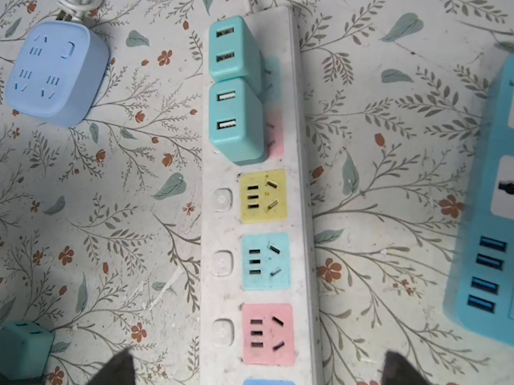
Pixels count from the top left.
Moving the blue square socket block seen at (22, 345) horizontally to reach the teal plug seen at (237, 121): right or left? right
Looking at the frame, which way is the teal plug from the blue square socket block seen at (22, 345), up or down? up
